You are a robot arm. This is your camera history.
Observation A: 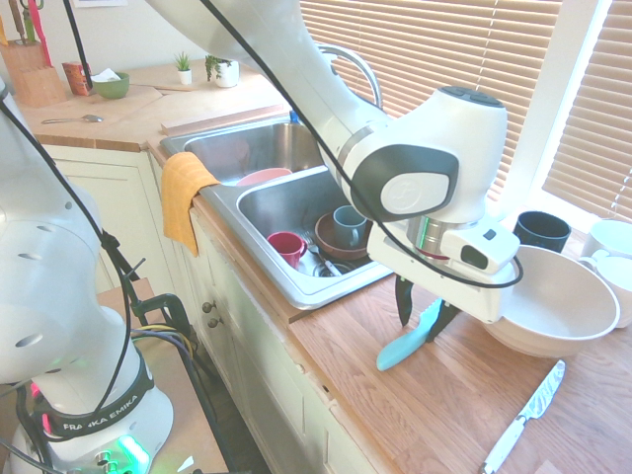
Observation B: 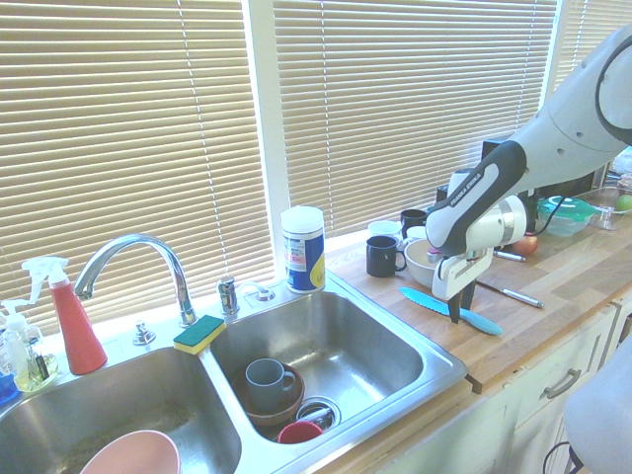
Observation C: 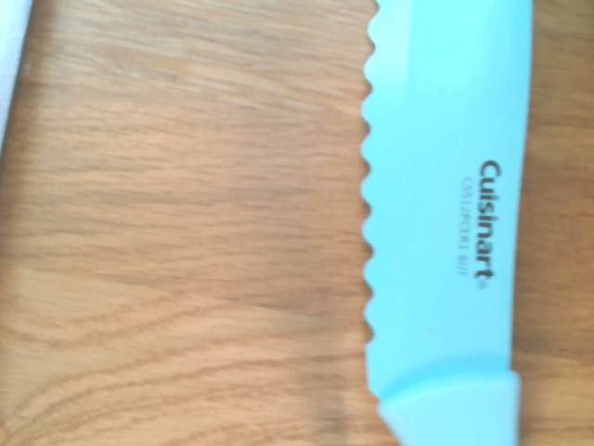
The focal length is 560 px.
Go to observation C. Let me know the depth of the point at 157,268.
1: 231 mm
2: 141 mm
2
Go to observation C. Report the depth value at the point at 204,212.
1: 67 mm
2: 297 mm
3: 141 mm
3
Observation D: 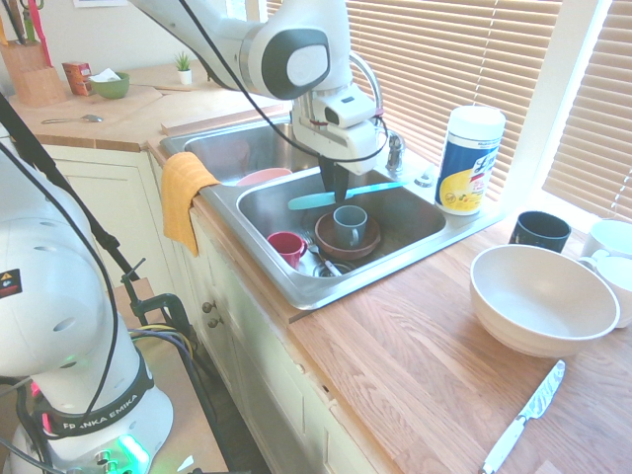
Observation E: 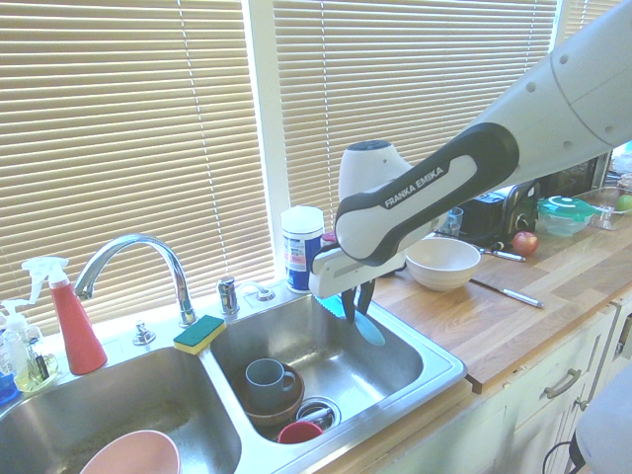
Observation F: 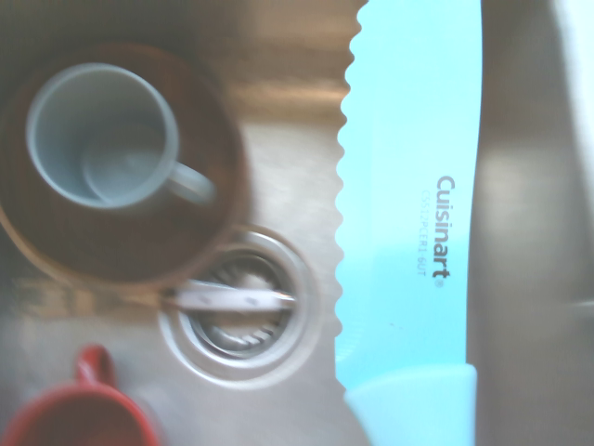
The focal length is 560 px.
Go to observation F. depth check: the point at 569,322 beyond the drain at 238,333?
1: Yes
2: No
2
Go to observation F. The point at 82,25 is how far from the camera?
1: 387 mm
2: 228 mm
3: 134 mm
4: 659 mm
1
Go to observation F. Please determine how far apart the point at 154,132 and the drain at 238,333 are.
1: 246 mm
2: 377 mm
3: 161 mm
3
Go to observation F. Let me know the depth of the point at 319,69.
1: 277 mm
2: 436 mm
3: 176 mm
2
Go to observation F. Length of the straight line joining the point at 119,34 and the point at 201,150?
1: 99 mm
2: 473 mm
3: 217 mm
1
